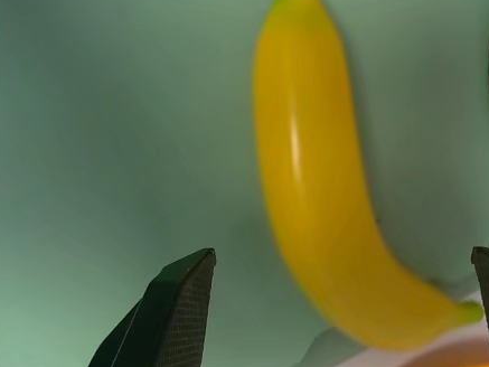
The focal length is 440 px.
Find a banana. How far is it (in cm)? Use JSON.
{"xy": [321, 194], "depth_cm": 15.4}
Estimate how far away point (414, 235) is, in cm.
18.9
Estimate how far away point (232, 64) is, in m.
0.15
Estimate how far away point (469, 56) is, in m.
0.17
